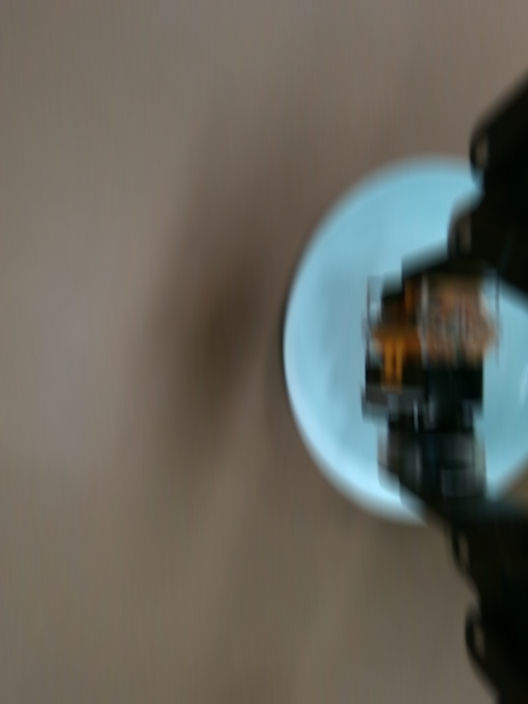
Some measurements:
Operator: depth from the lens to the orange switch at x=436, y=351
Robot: Close to 5.1 inches.
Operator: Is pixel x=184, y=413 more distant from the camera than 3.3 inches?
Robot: yes
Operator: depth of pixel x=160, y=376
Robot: The camera is 7.8 inches from pixel x=160, y=376.
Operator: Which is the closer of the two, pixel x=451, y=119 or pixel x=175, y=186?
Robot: Pixel x=175, y=186 is nearer the lens.
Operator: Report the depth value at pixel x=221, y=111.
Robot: 7.8 inches.
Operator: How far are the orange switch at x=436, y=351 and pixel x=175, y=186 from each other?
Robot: About 5.4 inches, straight-line.
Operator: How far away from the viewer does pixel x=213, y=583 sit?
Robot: Estimated at 8.4 inches.
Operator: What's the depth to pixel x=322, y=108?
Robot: Around 8.4 inches.
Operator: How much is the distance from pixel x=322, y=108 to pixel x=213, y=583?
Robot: Just about 9.7 inches.
